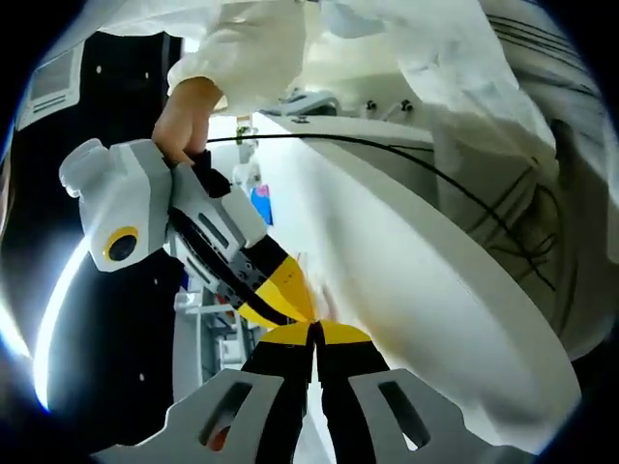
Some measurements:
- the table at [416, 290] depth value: 71 millimetres
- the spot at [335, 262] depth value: 157 millimetres
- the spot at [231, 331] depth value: 2863 millimetres
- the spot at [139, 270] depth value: 2354 millimetres
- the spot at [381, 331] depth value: 99 millimetres
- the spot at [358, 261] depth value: 119 millimetres
